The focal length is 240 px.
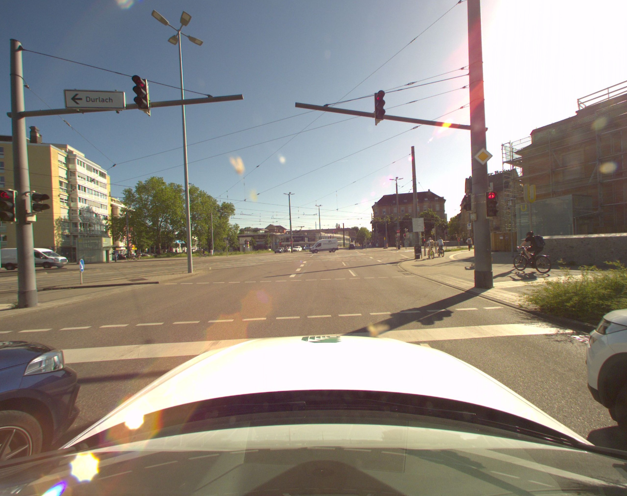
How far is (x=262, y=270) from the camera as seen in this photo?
15665 mm

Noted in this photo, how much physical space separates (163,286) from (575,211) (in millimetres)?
26122

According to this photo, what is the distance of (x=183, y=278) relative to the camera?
12.4 meters

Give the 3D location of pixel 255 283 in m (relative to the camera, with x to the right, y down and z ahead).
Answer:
(-2.45, 1.50, 10.24)

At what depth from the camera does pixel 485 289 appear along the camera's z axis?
24.7 feet

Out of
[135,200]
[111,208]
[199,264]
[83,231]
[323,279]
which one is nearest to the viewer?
[323,279]

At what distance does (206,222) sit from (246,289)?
6370cm

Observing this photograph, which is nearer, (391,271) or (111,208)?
(391,271)

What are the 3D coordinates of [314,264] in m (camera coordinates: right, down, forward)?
(0.10, 1.32, 18.85)

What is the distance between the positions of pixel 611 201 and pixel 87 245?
6586 centimetres

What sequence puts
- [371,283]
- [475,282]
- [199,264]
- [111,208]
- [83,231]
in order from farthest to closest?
[111,208] → [83,231] → [199,264] → [371,283] → [475,282]

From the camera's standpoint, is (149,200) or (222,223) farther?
(222,223)

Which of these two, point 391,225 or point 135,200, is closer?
point 135,200

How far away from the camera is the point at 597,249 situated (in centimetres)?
1028

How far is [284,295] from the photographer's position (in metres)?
7.63

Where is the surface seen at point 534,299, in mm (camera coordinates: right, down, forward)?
(4822, 1108, 5083)

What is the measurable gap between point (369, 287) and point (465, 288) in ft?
10.4

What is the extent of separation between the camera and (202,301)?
691cm

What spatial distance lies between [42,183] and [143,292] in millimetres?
61021

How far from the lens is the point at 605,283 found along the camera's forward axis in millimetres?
4583

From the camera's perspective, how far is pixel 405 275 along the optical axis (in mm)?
12009

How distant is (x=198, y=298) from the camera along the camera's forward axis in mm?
7402

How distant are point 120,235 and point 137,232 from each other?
3.17 metres
